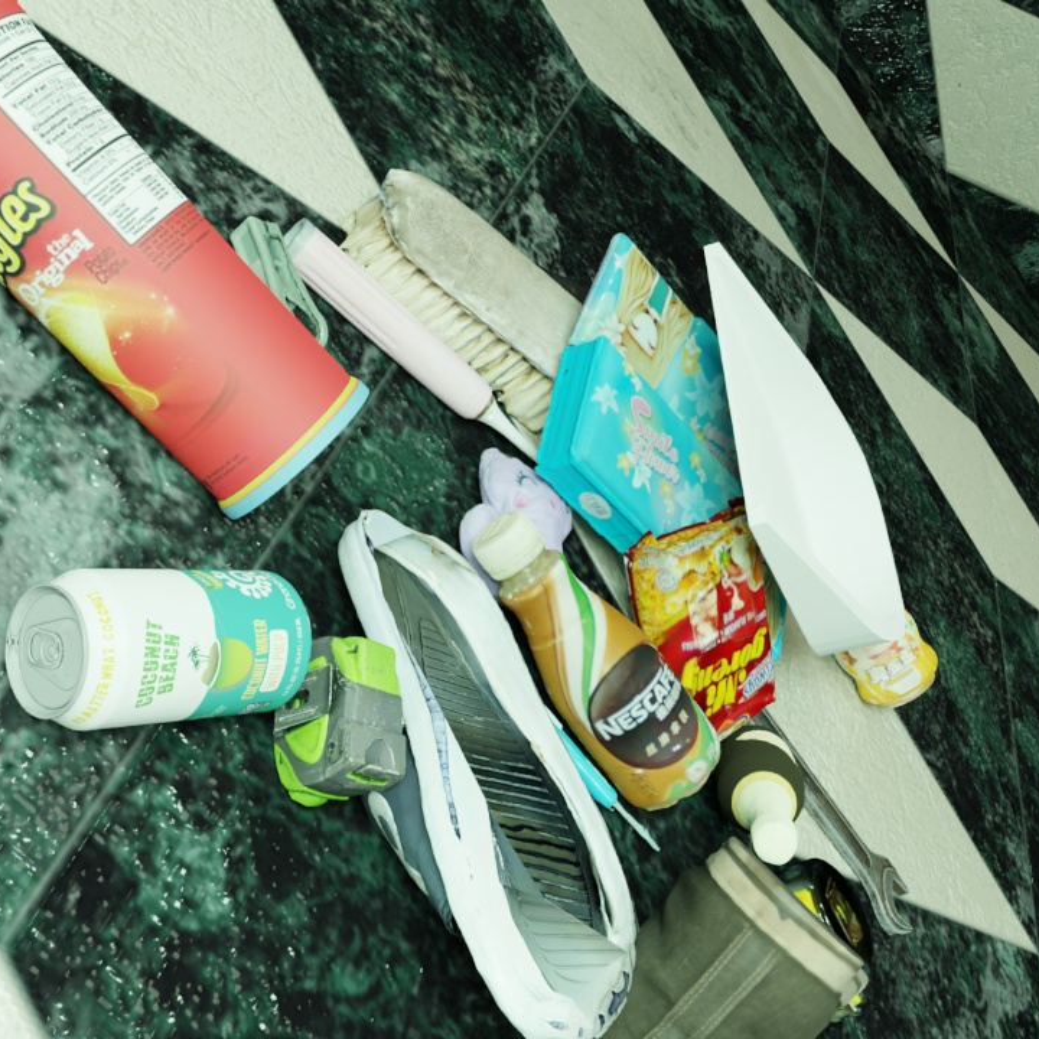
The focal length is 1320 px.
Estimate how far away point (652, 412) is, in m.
0.790
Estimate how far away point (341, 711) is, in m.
0.499
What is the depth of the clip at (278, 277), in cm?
66.5
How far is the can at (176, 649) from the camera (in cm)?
47.6
